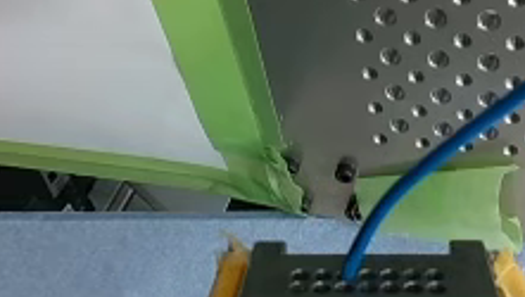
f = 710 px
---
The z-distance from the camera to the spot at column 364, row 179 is 0.356 m.
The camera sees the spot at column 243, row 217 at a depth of 0.412 m.
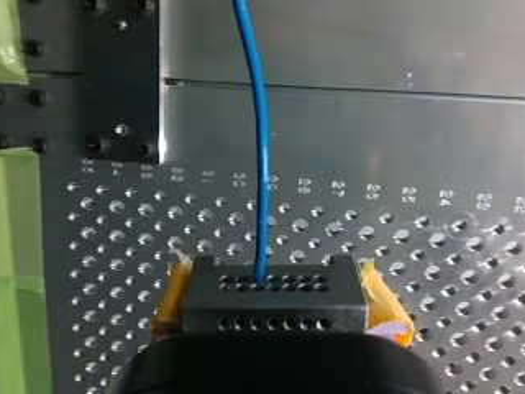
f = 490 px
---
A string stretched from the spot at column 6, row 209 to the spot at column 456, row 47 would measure 0.298 m.
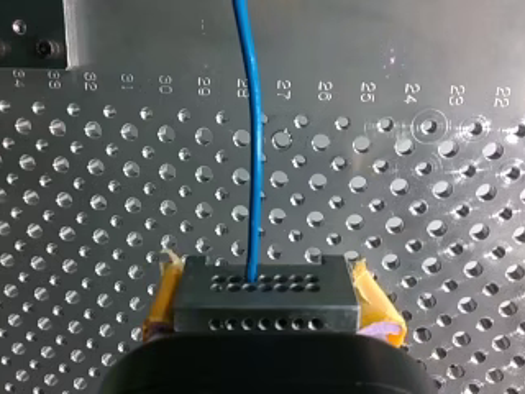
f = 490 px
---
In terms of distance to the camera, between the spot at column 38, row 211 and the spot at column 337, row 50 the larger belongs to the spot at column 38, row 211.
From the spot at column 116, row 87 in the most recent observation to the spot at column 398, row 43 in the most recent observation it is 0.140 m.
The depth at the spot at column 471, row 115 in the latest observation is 0.232 m.
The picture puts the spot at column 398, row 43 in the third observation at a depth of 0.229 m.
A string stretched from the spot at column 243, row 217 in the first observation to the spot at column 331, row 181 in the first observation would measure 0.067 m.
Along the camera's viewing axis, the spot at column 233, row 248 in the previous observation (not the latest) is 0.312 m out.
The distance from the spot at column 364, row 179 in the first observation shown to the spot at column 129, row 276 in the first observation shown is 0.174 m.
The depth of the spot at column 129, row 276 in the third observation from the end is 0.450 m.
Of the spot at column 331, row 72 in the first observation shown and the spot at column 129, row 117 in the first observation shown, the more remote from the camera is the spot at column 129, row 117 in the first observation shown.
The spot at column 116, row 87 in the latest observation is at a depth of 0.254 m.
